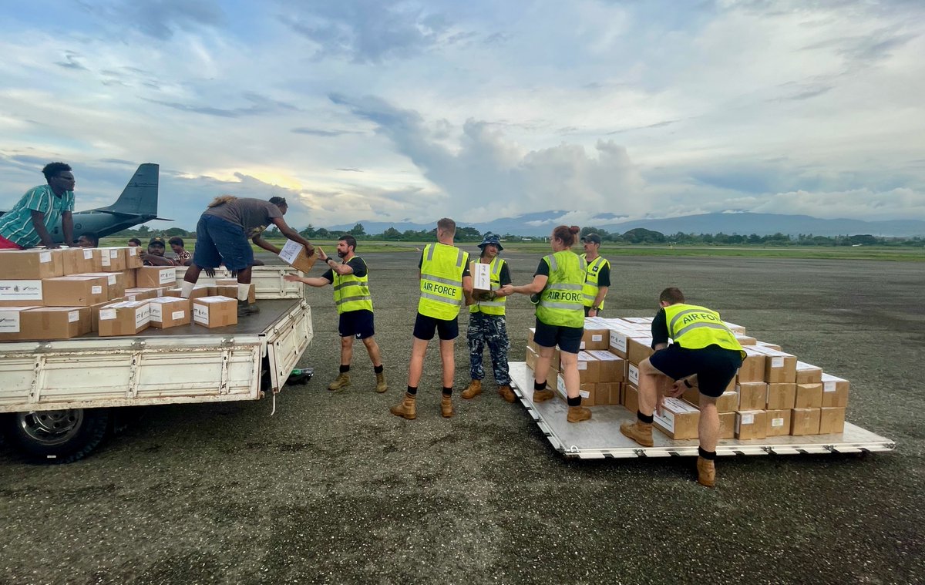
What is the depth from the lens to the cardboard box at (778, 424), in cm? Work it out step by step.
Edges: (778, 409), (778, 436)
Actual size across the view ≈ 25.9 cm
Apparent size = 436 - 409 = 27 px
Focal length ≈ 460 px
Distance from the camera = focal length × actual size / apparent size = 460 × 25.9 / 27 = 441.3 cm
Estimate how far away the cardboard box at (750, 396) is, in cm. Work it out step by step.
Edges: (738, 396), (766, 396)
Actual size across the view ≈ 27.7 cm
Apparent size = 766 - 738 = 28 px
Distance from the camera = focal length × actual size / apparent size = 460 × 27.7 / 28 = 455.1 cm
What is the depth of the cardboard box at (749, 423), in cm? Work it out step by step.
Edges: (736, 425), (767, 425)
Actual size across the view ≈ 29.7 cm
Apparent size = 767 - 736 = 31 px
Distance from the camera = focal length × actual size / apparent size = 460 × 29.7 / 31 = 440.7 cm
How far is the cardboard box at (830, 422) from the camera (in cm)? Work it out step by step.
Edges: (832, 407), (832, 434)
Actual size across the view ≈ 26.5 cm
Apparent size = 434 - 407 = 27 px
Distance from the camera = focal length × actual size / apparent size = 460 × 26.5 / 27 = 451.5 cm
